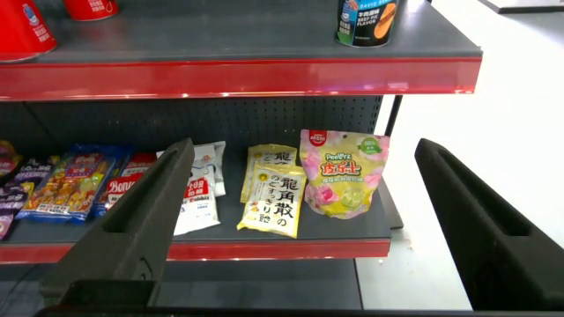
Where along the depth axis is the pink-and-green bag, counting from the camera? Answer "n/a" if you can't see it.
24.7 inches.
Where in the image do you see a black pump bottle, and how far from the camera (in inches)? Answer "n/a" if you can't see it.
n/a
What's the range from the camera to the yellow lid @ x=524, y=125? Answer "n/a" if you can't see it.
n/a
